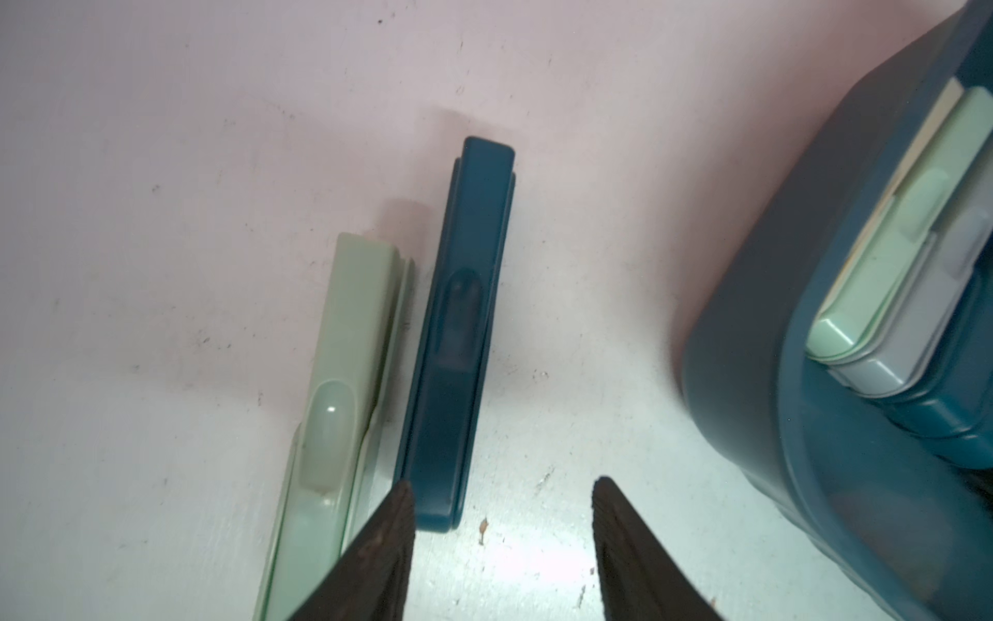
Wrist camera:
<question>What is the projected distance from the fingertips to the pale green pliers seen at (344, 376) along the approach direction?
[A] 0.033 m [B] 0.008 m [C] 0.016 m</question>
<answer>A</answer>
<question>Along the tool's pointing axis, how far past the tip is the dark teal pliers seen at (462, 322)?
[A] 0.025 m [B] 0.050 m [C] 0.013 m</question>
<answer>B</answer>
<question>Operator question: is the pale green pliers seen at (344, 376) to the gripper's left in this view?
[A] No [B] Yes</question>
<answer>B</answer>
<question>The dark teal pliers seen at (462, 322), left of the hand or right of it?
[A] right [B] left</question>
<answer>B</answer>
